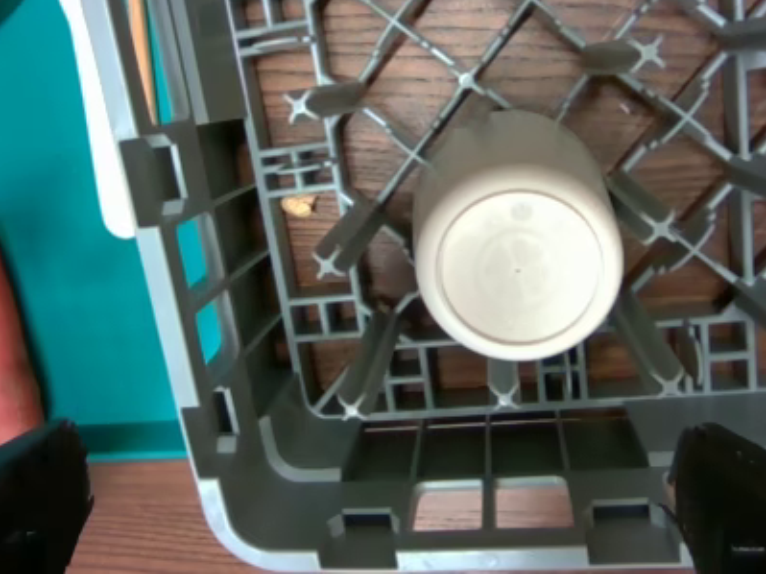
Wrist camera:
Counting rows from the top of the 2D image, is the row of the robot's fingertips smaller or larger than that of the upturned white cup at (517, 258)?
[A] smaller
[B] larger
B
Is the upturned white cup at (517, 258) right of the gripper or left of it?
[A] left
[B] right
B
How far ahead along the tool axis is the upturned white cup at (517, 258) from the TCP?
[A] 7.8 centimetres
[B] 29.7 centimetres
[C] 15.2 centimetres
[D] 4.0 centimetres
A
